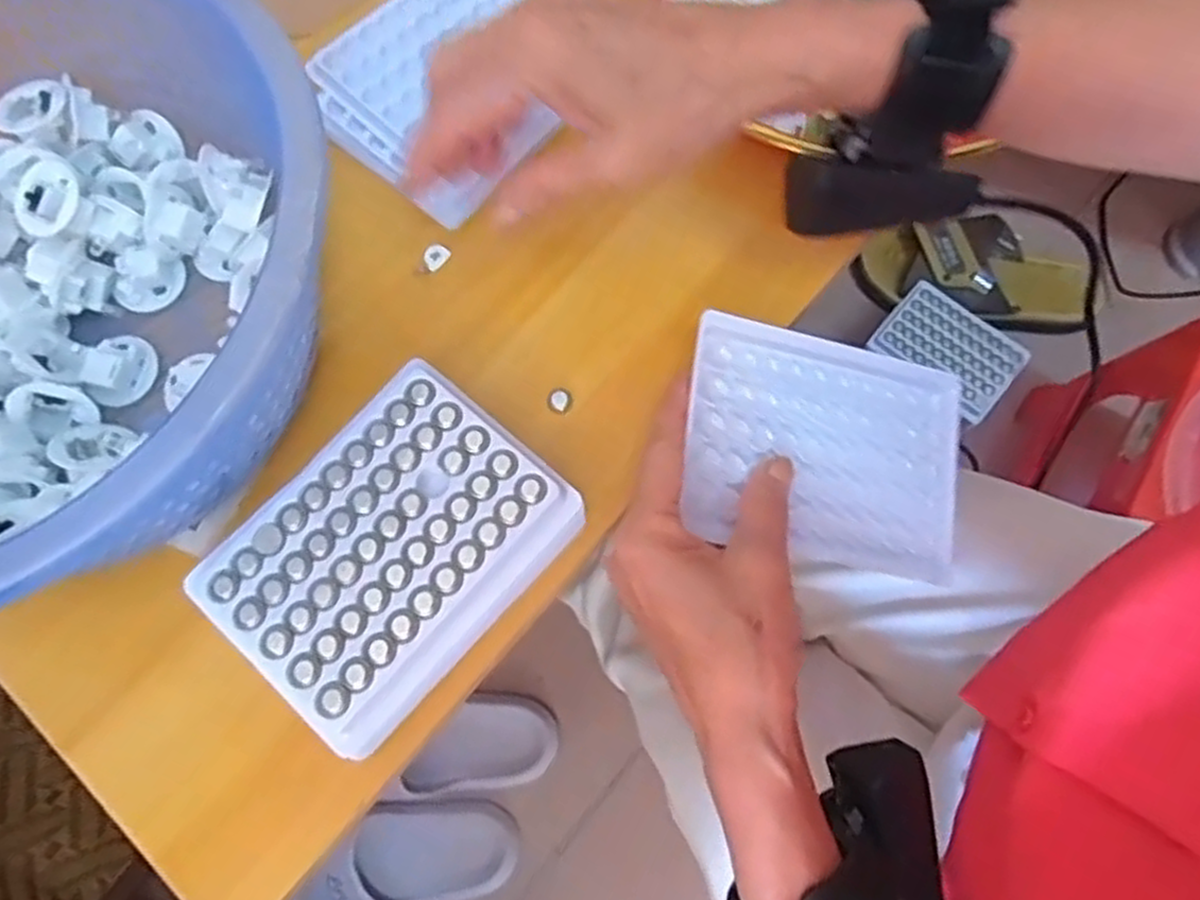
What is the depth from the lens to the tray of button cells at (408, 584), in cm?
31.5
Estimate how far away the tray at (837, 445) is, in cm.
34.1
